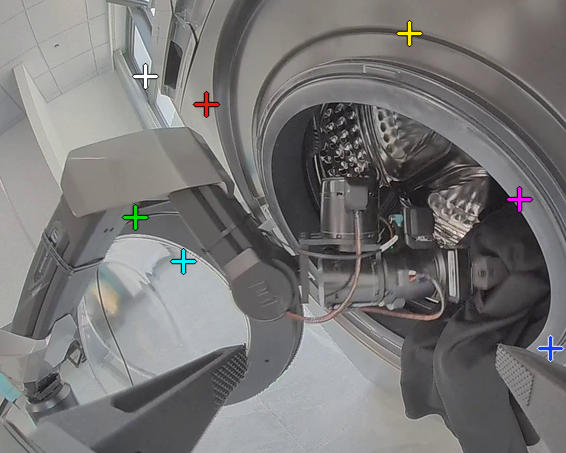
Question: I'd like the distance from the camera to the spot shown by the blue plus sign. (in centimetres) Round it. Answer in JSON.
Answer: {"answer_cm": 11}

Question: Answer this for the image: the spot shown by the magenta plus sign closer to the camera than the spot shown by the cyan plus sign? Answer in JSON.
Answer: {"answer": true}

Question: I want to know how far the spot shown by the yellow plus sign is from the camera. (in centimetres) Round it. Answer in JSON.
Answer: {"answer_cm": 9}

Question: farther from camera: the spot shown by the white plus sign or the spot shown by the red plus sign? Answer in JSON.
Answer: {"answer": "spot shown by the white plus sign"}

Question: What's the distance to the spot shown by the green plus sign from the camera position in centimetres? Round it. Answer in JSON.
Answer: {"answer_cm": 37}

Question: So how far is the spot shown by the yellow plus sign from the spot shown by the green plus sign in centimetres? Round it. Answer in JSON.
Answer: {"answer_cm": 38}

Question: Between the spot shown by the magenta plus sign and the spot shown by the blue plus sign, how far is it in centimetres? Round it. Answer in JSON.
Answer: {"answer_cm": 13}

